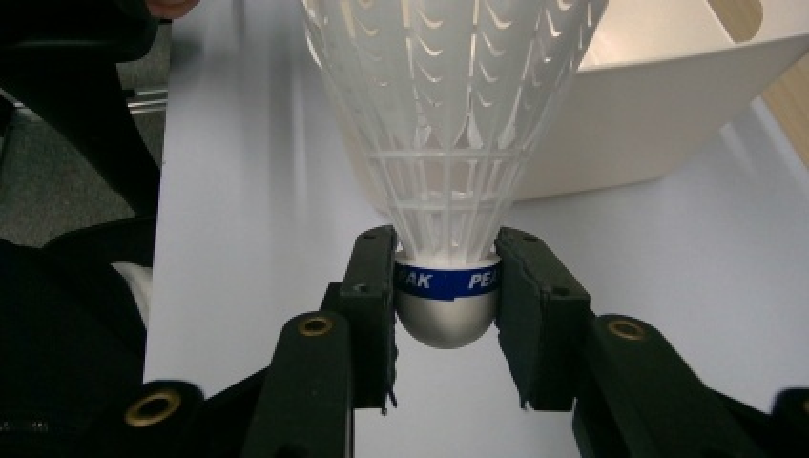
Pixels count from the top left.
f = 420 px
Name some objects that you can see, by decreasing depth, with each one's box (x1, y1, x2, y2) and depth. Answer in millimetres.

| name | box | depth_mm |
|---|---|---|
| black office chair | [0, 0, 160, 214] | 320 |
| white plastic box | [515, 0, 809, 200] | 190 |

